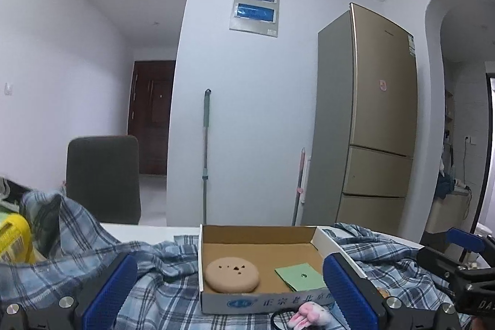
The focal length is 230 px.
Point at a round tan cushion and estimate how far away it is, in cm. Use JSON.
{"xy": [231, 275], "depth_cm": 31.3}
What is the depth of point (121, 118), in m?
3.427
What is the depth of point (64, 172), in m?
1.923
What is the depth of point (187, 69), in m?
1.278
